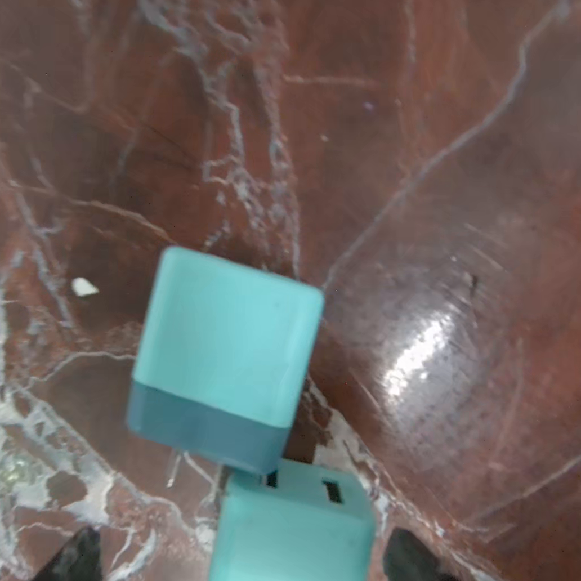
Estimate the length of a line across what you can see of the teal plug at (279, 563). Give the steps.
Physical span: about 4.1 cm
Edges: (213, 551), (366, 580)
Span in the image = sqrt((366 - 213)^2 + (580 - 551)^2) = 156 px
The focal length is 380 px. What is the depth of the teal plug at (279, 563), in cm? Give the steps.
Distance = focal length * physical span / span in the image = 380 * 4.1 / 156 = 10.0 cm
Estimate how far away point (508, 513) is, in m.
0.12
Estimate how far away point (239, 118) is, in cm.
10.6
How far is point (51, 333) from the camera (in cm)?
12.3
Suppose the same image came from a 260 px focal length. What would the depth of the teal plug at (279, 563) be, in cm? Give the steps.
Distance = focal length * physical span / span in the image = 260 * 4.1 / 156 = 6.8 cm
